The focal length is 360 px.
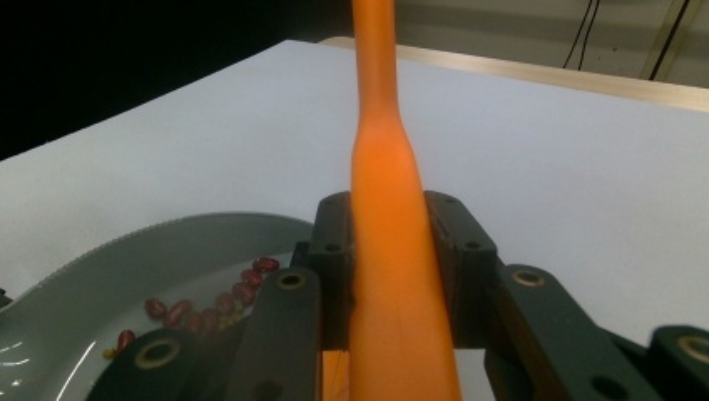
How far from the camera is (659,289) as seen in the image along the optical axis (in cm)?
17.4

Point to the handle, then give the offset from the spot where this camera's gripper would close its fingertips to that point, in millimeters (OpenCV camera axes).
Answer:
(388, 192), offset (2, -9, -3)

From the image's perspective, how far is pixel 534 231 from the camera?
21.0cm

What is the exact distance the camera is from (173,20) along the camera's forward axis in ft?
2.65

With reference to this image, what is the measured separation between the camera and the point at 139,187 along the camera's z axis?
284 millimetres

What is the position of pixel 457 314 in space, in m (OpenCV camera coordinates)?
(0.022, 0.025, 0.079)

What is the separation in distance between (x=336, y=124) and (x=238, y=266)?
16.7 cm

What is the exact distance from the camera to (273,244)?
0.21 meters

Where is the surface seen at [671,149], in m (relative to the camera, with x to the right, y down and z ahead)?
(0.224, -0.035, 0.255)

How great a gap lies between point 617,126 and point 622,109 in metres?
0.03

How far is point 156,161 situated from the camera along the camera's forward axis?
31.2cm

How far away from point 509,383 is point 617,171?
0.782 ft

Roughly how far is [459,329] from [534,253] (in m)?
0.14

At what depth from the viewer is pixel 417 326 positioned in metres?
0.07

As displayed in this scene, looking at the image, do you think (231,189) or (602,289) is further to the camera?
(231,189)

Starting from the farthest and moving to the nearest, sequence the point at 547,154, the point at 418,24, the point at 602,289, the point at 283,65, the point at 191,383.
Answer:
the point at 418,24 > the point at 283,65 > the point at 547,154 > the point at 602,289 > the point at 191,383

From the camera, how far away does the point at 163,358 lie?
5.6 centimetres

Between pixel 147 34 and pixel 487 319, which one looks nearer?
pixel 487 319
